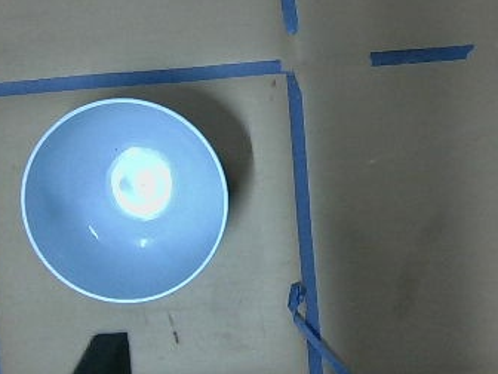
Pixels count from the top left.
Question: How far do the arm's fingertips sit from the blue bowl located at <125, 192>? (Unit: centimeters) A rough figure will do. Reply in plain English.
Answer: Straight-line range from the fingertips to the blue bowl located at <125, 192>: 37 centimeters.

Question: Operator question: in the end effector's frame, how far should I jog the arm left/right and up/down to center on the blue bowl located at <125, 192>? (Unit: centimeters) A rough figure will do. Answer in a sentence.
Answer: In gripper coordinates, pointing the fingers straight at the blue bowl located at <125, 192> calls for a shift of 13 centimeters left and 5 centimeters down.

